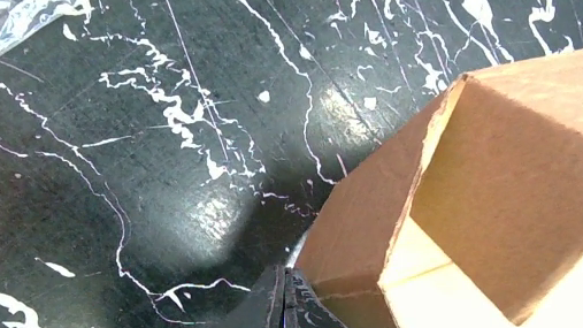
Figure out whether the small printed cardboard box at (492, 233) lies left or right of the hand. Right.
